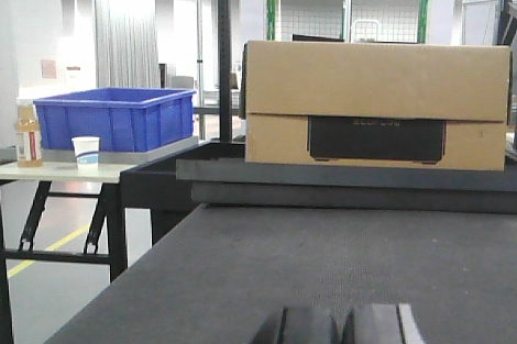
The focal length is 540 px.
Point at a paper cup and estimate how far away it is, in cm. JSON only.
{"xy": [86, 151], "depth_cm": 142.7}
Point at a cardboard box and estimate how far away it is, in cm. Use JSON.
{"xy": [377, 103], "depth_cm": 93.7}
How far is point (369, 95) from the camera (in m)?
0.936
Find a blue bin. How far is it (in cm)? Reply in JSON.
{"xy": [114, 119], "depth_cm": 149.5}
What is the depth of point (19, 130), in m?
1.435
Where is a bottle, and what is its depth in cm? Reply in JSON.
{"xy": [30, 133], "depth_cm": 142.9}
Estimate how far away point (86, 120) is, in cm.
149.9
